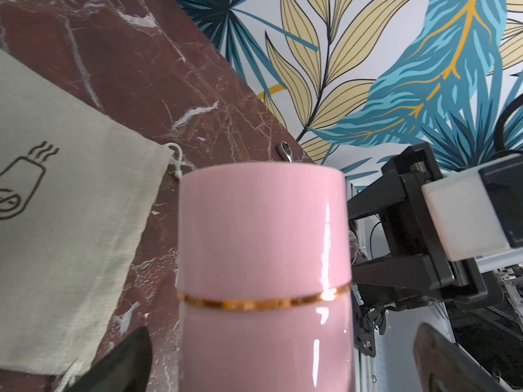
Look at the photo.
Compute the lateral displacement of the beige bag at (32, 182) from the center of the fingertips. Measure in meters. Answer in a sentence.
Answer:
The horizontal offset in the image from the tool tip to the beige bag at (32, 182) is 0.204 m left.
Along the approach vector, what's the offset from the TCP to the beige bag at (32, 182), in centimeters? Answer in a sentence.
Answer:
The remaining forward travel before the fingers are even with the beige bag at (32, 182) is 13.1 cm.
